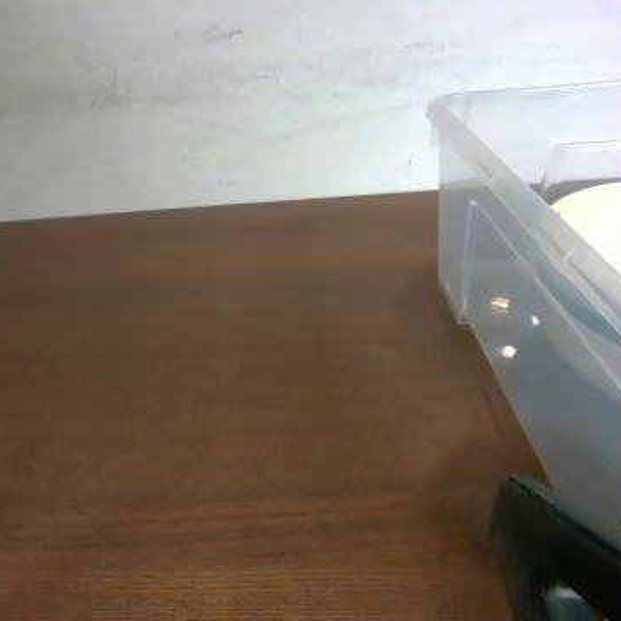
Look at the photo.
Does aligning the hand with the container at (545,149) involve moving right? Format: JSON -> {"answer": true}
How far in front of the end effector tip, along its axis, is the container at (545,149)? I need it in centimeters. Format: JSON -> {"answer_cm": 34.1}
